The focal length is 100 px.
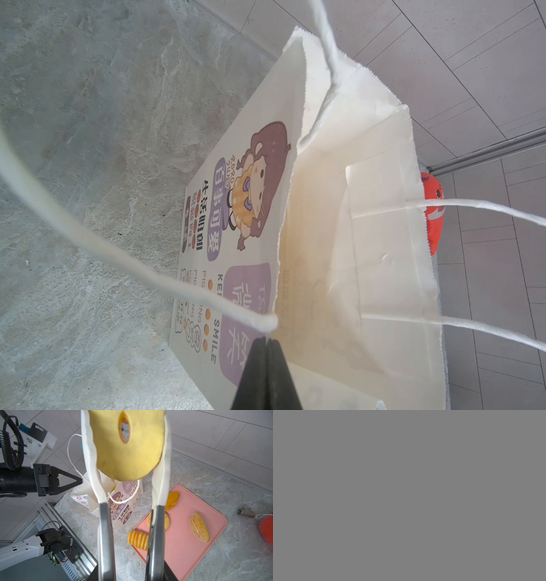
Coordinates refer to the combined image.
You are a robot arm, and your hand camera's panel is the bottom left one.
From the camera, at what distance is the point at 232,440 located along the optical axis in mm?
405

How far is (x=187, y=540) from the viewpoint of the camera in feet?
1.38

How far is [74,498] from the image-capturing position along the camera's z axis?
0.31 m

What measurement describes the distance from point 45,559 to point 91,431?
0.69 m

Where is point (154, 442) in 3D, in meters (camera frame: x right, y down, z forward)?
(0.020, -0.049, 0.083)

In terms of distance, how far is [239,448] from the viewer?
40.9 centimetres

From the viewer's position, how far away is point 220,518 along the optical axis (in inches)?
16.70

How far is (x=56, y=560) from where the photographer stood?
1.524 ft

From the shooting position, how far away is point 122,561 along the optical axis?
0.44 m

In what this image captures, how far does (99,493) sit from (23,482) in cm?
26.2

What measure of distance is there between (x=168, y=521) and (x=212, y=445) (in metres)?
0.41

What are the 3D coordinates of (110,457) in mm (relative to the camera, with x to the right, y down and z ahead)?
(-19, -37, 84)

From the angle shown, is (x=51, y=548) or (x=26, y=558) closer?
(x=26, y=558)

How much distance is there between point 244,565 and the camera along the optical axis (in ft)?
1.20

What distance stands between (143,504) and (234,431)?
457mm

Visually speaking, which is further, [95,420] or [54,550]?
[54,550]

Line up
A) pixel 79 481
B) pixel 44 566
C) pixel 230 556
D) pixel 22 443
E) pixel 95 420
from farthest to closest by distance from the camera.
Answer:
pixel 44 566, pixel 230 556, pixel 79 481, pixel 22 443, pixel 95 420
